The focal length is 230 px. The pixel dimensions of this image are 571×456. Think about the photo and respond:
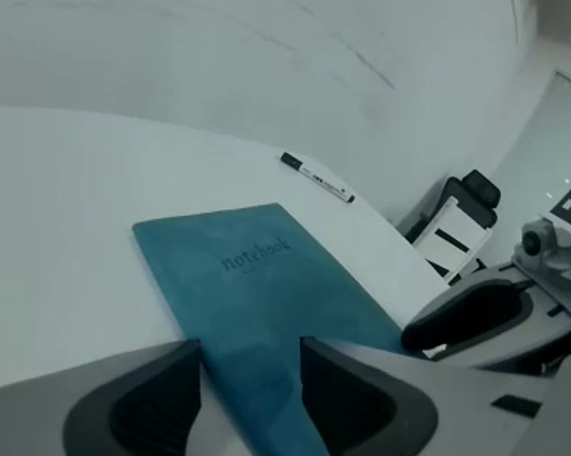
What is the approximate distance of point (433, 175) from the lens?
5.175ft

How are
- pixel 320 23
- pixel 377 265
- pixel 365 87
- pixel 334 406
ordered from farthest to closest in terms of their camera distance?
pixel 365 87, pixel 320 23, pixel 377 265, pixel 334 406

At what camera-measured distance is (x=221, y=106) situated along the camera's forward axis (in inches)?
20.15

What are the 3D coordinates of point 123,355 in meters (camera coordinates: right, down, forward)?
(-0.066, 0.055, 0.075)

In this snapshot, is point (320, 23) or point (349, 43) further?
point (349, 43)

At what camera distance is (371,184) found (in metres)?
1.145

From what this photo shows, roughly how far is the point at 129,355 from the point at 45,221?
111 mm

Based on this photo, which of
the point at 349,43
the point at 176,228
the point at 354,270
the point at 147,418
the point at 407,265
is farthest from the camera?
the point at 349,43

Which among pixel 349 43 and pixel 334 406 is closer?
pixel 334 406

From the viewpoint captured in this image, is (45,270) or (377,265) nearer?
(45,270)

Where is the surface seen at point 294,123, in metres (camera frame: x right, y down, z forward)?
(0.033, -0.317, 0.667)

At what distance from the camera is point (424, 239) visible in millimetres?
794

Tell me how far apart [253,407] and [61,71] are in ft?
1.938

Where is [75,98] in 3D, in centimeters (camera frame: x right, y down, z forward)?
(-41.0, -26.5, 31.1)

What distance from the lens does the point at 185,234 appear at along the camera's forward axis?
0.150 metres

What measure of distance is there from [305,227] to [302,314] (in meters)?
0.128

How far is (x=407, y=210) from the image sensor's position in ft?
5.632

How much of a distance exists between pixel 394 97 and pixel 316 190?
0.746 m

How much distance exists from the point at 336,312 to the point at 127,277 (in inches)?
5.56

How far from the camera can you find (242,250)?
16.3 centimetres

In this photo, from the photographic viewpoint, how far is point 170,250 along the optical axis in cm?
13.9

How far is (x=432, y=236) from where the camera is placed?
790 millimetres

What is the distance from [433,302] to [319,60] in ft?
2.141
